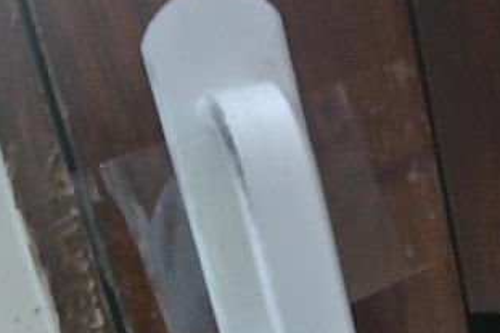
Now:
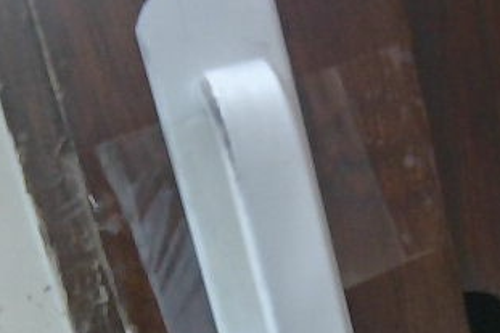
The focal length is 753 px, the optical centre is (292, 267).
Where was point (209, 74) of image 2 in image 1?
[221, 86]
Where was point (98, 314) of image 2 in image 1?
out of view
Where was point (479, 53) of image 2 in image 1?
out of view
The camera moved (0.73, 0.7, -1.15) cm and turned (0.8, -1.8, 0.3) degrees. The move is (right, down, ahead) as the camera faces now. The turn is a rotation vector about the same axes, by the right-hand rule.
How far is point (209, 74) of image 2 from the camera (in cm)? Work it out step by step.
Match in image 1: (221, 86)
Lens distortion: small
With the camera's turn undone = (221, 86) rotated by (-0.8, 1.8, -0.3) degrees = (244, 98)
Shift in x = 244 − 209 = 35 px
Pixels from centre = 244 − 292 = -48 px
Depth = (focal length × move right − pixels from centre × move ahead) / shift = (753 × 0.73 − (-48) × (-1.15)) / 35 = (549.69 − 55.2) / 35 = 494.49 / 35 = 14.1 cm
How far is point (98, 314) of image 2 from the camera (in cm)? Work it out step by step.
Match in image 1: out of view, so can't triangulate
Depth by eye ≈ 17.7 cm
